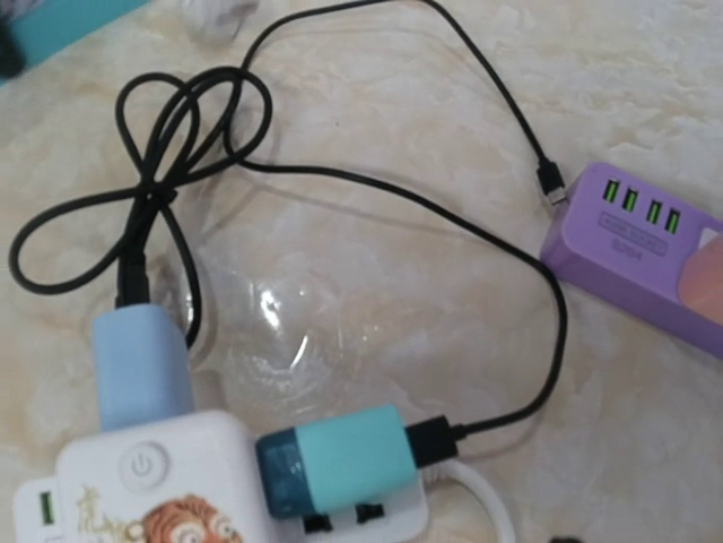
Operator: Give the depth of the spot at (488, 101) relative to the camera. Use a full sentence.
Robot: In this image, the depth of the spot at (488, 101) is roughly 11 in.
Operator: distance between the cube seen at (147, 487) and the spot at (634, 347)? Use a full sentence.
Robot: The spot at (634, 347) lies at a distance from the cube seen at (147, 487) of about 8 in.
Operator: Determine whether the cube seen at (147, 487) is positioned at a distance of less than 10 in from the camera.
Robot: yep
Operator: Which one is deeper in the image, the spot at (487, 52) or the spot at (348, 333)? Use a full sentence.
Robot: Out of the spot at (348, 333) and the spot at (487, 52), the one further from the camera is the spot at (487, 52).
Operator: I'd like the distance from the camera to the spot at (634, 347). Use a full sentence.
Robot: The estimated depth of the spot at (634, 347) from the camera is 10 in.
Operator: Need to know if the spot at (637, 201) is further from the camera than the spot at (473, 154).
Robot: nope
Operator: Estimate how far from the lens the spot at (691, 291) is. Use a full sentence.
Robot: The camera's distance to the spot at (691, 291) comes out to 9 in.
